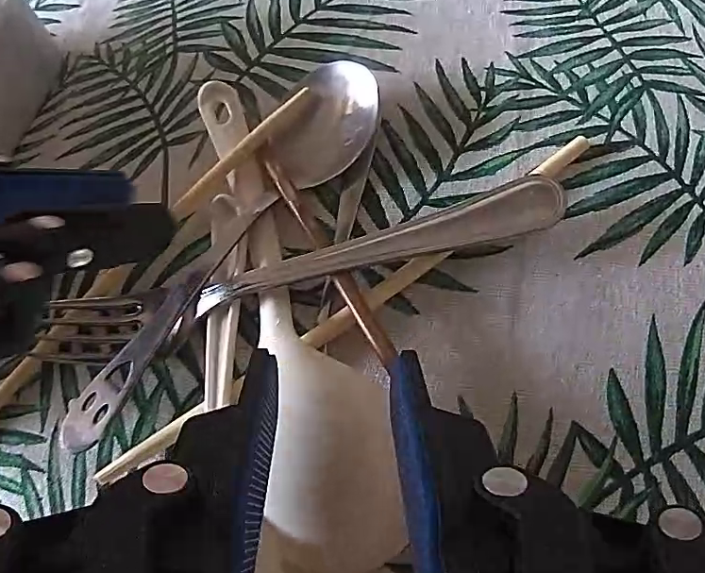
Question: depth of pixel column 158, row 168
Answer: 8.5 inches.

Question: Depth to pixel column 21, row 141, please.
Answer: 9.6 inches.

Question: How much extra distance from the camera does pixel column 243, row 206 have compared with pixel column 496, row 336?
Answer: 1.3 inches.

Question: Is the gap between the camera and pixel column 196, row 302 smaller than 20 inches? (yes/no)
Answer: Yes.

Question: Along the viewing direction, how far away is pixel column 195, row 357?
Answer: 7.1 inches.

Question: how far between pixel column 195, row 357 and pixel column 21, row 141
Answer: 6.1 inches.

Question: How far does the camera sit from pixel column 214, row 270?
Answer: 7.5 inches.

